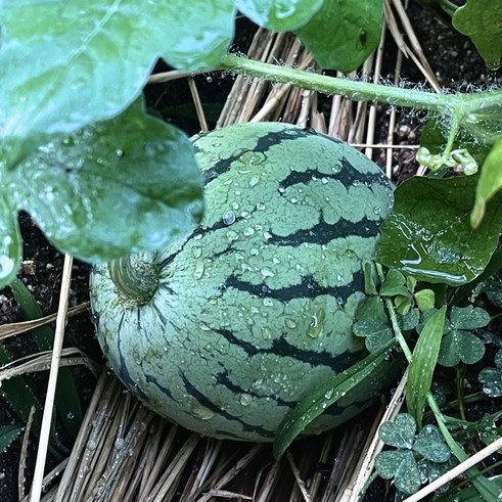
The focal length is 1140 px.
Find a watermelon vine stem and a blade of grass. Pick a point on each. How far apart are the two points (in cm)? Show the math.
Watermelon vine stem: pixel (134, 279), depth ~ 54.9 cm
Blade of grass: pixel (424, 364), depth ~ 53.3 cm
Difference across the image ~ 14.3 cm
Depth difference = 54.9 - 53.3 = 1.6 cm
Total distance = sqrt(difference across the image**2 + depth difference**2) = sqrt(14.3**2 + 1.6**2) = 14.4 cm
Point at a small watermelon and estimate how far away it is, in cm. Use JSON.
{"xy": [251, 285], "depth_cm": 55.0}
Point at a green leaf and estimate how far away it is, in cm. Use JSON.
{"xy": [451, 234], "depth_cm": 54.9}
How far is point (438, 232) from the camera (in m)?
0.551
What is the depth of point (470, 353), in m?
0.552
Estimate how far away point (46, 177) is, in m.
0.429
